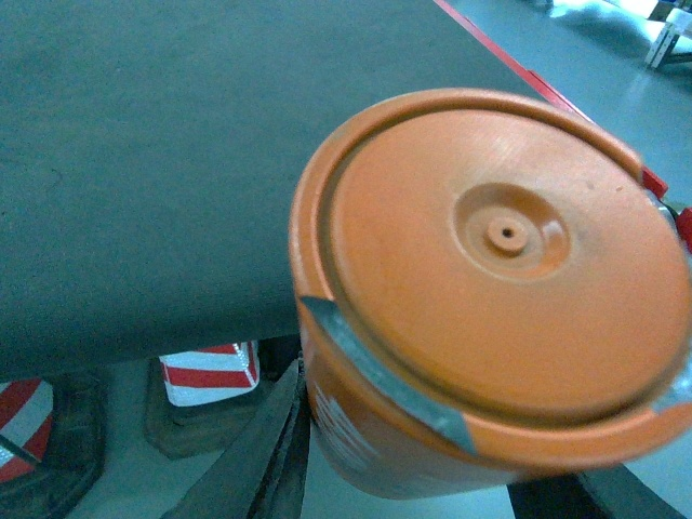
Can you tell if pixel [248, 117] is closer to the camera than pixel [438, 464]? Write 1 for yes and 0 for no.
0
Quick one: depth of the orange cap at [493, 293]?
6.0 cm
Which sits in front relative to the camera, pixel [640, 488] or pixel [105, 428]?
pixel [640, 488]
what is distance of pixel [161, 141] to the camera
48.3 cm
